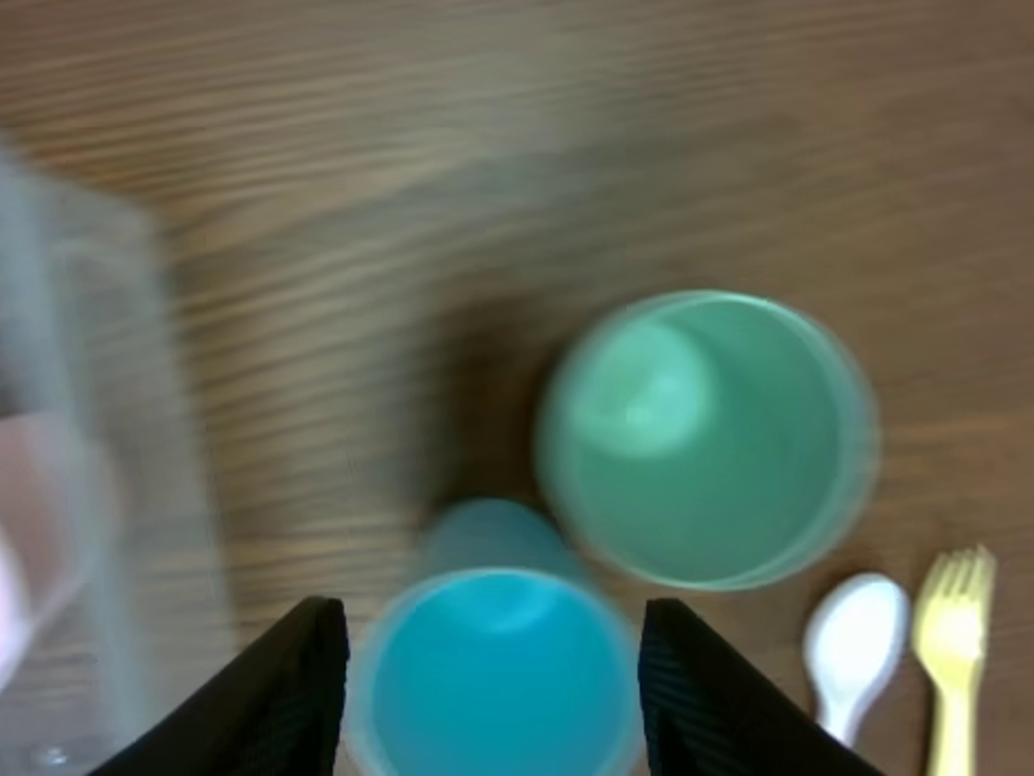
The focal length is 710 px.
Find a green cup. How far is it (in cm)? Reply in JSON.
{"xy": [708, 450], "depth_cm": 24.8}
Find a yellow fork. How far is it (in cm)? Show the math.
Pixel: (956, 597)
Opposite edges: (919, 656), (982, 663)
Apparent size = √((982 − 919)² + (663 − 656)²) = 63 px
Physical size ≈ 2.3 cm
Distance from the camera = focal length × physical size / apparent size = 710 × 2.3 / 63 = 25.9 cm
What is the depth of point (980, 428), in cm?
26.0
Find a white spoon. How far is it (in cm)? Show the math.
Pixel: (859, 623)
Opposite edges: (820, 702), (891, 578)
Apparent size = √((891 − 820)² + (702 − 578)²) = 143 px
Physical size ≈ 5.5 cm
Distance from the camera = focal length × physical size / apparent size = 710 × 5.5 / 143 = 27.3 cm
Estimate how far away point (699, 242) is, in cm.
24.8
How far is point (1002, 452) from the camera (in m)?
0.262
